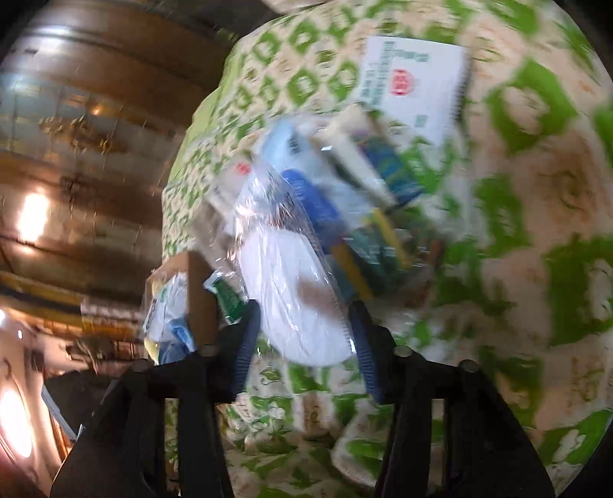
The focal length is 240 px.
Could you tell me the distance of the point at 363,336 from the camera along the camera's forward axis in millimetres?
88

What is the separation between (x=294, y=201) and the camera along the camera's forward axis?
0.481 feet

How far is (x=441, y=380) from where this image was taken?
63 millimetres

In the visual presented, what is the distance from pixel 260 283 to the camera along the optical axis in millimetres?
152

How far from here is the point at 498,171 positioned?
0.068m

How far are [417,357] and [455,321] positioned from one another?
3.8 centimetres

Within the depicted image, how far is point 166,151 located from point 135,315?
1.926m

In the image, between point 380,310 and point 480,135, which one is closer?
point 480,135

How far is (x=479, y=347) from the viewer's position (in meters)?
0.076

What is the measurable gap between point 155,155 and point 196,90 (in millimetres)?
402

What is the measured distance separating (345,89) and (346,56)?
36 mm

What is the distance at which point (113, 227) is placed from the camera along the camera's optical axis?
1.228 metres

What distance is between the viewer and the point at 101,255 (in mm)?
1401

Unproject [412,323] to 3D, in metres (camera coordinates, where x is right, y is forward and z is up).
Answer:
(0.058, 0.113, -0.039)

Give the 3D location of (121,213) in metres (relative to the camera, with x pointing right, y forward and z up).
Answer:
(-1.154, 1.165, 0.239)

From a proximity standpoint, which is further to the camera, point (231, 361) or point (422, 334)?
point (422, 334)

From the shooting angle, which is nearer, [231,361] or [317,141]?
[231,361]

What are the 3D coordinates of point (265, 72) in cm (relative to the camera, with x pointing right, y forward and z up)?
(-4.8, 23.2, 22.4)

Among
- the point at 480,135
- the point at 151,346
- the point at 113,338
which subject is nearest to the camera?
the point at 480,135

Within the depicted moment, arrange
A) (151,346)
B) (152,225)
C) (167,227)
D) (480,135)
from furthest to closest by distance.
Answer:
(152,225), (167,227), (151,346), (480,135)

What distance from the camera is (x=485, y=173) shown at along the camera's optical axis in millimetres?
75

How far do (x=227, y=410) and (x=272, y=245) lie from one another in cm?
19.3

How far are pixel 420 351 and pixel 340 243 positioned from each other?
0.077 meters
